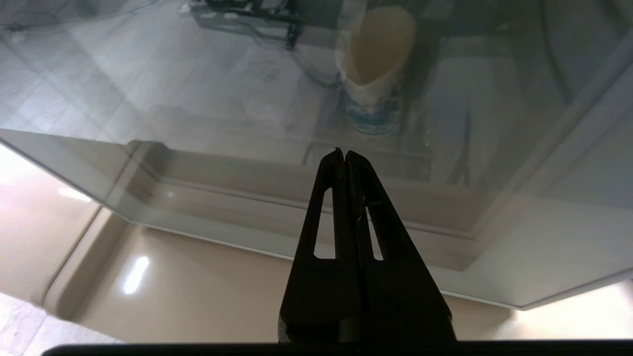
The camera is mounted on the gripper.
hey which is further back, the spot at column 516, row 318 or the spot at column 31, row 289
Answer: The spot at column 31, row 289.
Depth estimate for the spot at column 239, row 307, please.
Answer: Approximately 30.0 cm.
Need the closer of the spot at column 24, row 168 and the spot at column 76, row 286 to the camera.
Answer: The spot at column 76, row 286.
